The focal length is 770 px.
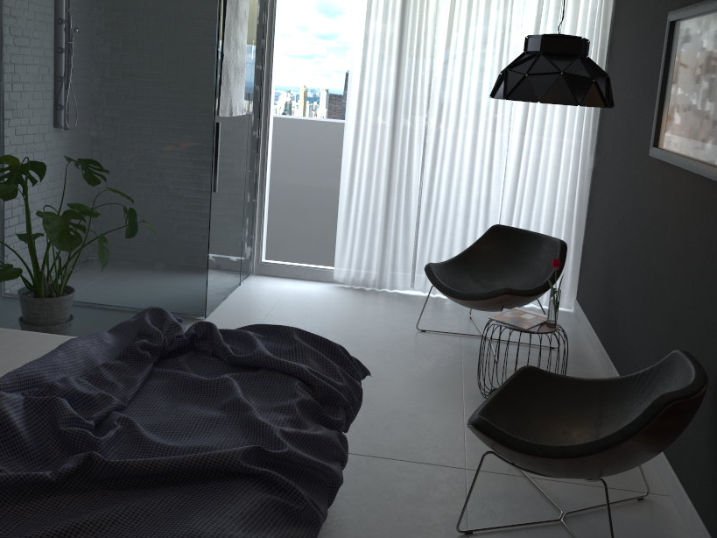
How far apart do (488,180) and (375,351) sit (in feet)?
5.71

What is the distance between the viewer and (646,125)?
4.22 meters

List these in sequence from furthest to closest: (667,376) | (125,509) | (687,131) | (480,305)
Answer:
(480,305), (687,131), (667,376), (125,509)

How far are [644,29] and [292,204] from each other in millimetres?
2878

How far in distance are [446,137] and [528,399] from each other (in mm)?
2850

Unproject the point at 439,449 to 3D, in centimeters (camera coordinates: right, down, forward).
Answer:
(37, 81, 357)

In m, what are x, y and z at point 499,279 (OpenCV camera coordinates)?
(0.94, 0.07, 5.19)

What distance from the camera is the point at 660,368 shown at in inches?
121

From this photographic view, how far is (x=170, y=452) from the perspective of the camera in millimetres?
2263

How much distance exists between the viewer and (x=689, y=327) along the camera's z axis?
3.27 metres

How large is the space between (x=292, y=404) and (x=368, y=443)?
1108mm

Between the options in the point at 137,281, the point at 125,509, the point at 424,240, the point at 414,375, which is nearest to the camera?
the point at 125,509

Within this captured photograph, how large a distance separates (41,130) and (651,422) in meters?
4.02

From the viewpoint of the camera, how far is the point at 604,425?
3124mm

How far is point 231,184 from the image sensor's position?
208 inches

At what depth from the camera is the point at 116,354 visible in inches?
114

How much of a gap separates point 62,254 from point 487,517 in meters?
3.31

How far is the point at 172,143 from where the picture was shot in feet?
15.7

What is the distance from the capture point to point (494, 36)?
215 inches

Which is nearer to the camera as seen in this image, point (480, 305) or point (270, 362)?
point (270, 362)

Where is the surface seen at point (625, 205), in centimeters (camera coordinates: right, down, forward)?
(157, -37, 455)

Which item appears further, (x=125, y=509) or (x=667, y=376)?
(x=667, y=376)

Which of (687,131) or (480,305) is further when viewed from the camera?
(480,305)
